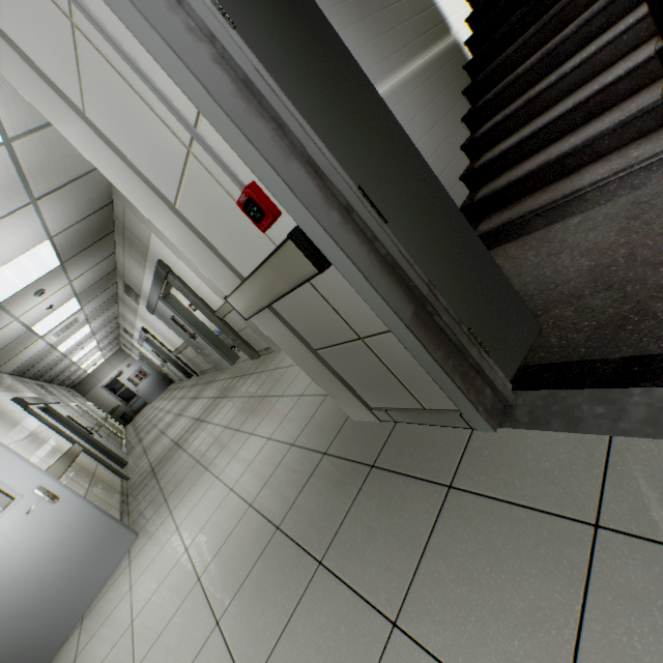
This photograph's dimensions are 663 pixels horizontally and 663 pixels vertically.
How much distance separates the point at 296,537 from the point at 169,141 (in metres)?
1.94

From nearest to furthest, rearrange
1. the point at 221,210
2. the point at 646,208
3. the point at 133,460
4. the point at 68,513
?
1. the point at 221,210
2. the point at 646,208
3. the point at 68,513
4. the point at 133,460

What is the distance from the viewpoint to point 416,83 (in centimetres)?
295

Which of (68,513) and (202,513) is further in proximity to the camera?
(68,513)

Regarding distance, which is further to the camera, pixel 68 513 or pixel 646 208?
pixel 68 513

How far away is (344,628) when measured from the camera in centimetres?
121

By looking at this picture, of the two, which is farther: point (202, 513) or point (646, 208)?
point (202, 513)

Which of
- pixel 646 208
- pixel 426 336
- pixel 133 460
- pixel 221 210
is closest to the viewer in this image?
pixel 426 336

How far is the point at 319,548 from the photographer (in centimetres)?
159

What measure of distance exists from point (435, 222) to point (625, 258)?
102cm

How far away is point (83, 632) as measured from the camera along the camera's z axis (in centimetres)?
272

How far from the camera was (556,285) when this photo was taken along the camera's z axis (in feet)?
5.94

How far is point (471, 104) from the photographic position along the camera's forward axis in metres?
3.36

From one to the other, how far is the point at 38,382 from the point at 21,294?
6.81 m

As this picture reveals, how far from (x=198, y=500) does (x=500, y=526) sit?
9.32 ft

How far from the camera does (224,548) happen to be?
7.14 ft

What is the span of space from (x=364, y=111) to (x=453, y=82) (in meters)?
2.81

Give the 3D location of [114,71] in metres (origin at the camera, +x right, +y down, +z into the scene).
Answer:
(-0.76, -0.90, 1.16)

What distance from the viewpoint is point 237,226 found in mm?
1410

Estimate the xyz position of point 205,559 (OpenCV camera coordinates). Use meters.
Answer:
(-0.85, 1.54, 2.23)

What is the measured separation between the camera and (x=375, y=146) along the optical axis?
1.27 m

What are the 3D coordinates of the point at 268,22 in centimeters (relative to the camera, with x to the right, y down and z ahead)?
(-21, -104, 111)

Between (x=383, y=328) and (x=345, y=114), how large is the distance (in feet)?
2.68
